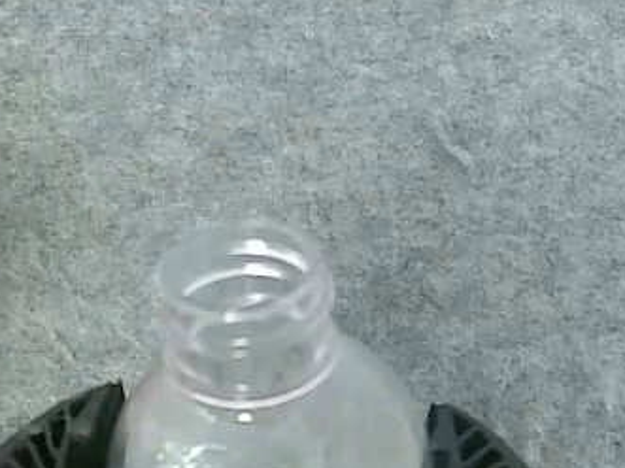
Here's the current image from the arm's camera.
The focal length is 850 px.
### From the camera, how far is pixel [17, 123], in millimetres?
Roughly 313 mm

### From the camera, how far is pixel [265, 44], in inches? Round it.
Roughly 14 in

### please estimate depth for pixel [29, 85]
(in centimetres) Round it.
Roughly 32 cm

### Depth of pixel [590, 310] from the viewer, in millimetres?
Roughly 301 mm

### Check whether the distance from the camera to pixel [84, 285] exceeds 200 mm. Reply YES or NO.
YES

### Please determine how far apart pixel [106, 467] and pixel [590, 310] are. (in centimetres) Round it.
Roughly 22 cm

